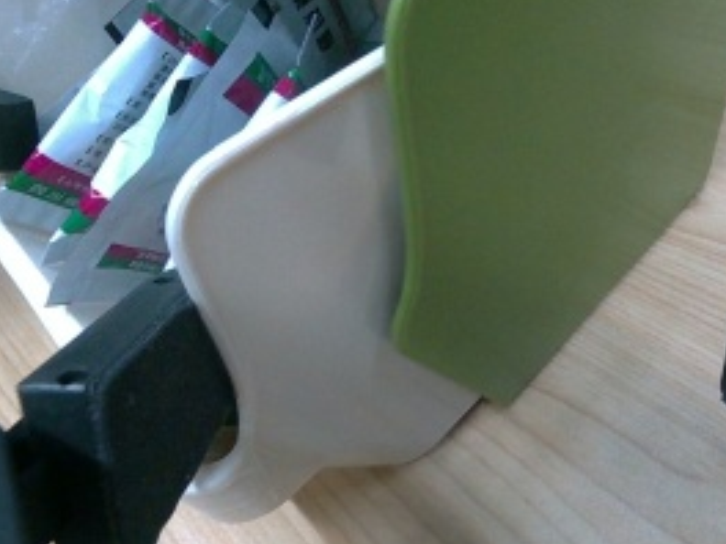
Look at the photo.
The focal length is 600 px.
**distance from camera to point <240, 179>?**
Its depth is about 2.9in.

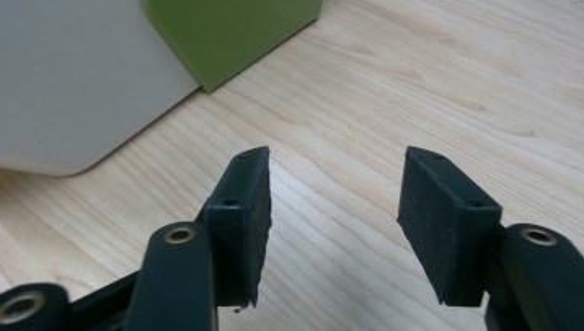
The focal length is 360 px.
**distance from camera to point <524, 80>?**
Its depth is about 9.8in.

